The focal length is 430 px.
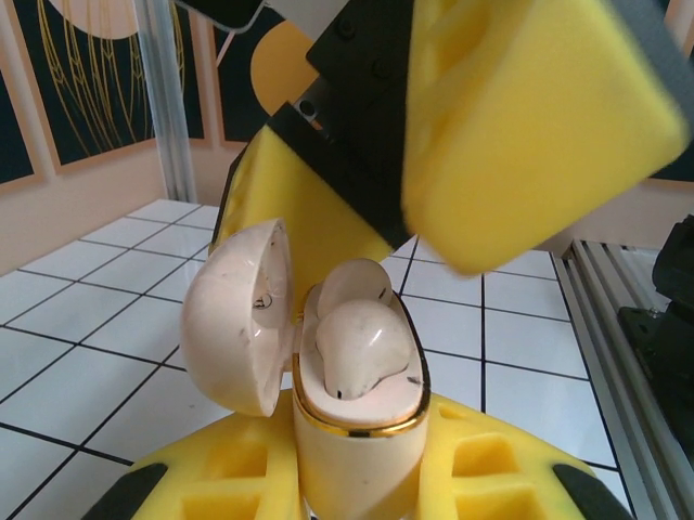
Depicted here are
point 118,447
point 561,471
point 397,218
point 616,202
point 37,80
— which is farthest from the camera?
point 616,202

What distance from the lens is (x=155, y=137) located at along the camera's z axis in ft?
2.593

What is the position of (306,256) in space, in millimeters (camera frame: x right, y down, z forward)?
(-11, -2, 118)

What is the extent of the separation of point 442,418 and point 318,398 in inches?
1.00

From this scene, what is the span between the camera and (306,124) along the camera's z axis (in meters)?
0.135

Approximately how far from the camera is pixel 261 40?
70.1 cm

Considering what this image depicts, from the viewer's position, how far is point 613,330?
478mm

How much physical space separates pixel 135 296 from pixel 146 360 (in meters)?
0.128

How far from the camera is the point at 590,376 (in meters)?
0.413

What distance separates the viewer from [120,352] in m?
0.425

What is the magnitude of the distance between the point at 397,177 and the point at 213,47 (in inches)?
28.04

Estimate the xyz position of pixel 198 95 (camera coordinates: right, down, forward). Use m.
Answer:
(-0.264, -0.302, 0.772)

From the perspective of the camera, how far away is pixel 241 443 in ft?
0.224

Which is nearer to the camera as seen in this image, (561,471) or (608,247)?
(561,471)

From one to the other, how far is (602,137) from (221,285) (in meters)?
0.055

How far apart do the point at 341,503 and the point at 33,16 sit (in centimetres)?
71.5

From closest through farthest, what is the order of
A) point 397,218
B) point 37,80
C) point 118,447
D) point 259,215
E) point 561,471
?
point 561,471 → point 259,215 → point 397,218 → point 118,447 → point 37,80

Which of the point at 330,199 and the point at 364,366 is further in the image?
the point at 330,199

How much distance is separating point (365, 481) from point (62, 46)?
73.5cm

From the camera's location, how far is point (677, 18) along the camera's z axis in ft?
1.688

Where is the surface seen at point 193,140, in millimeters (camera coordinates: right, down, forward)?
(-289, -233, 815)

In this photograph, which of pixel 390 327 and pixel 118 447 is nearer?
pixel 390 327

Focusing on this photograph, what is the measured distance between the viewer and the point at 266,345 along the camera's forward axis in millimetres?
66
